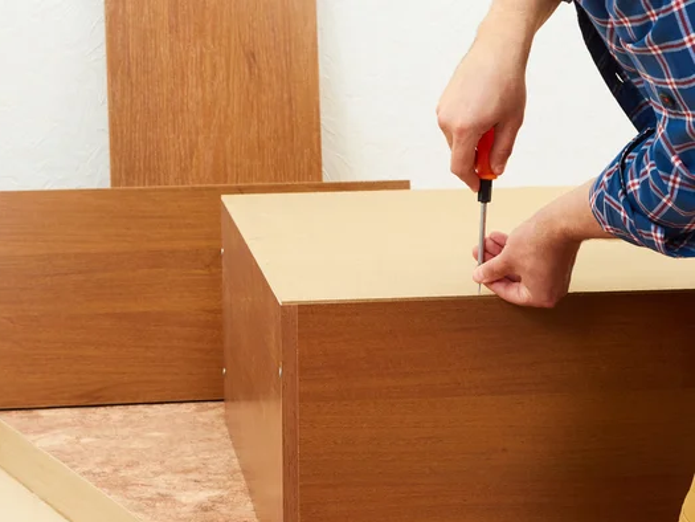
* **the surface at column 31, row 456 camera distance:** 2.17 m
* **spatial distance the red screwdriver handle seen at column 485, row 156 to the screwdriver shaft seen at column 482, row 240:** 0.12 m
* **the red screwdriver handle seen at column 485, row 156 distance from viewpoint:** 1.94 m
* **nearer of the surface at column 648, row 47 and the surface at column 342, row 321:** the surface at column 648, row 47
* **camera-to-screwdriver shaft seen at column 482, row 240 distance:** 2.02 m
